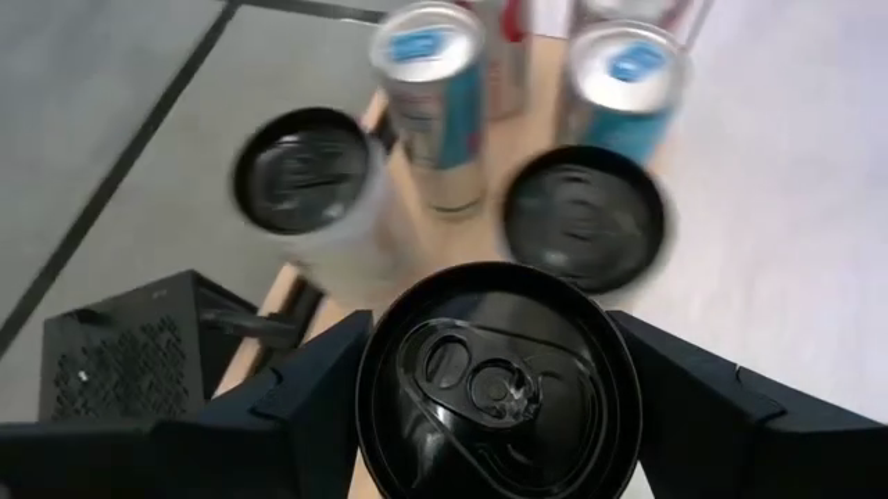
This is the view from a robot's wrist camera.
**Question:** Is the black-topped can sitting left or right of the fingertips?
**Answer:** right

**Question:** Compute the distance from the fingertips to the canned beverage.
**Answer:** approximately 2.6 cm

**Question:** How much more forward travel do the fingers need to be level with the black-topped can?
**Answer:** approximately 4.7 cm

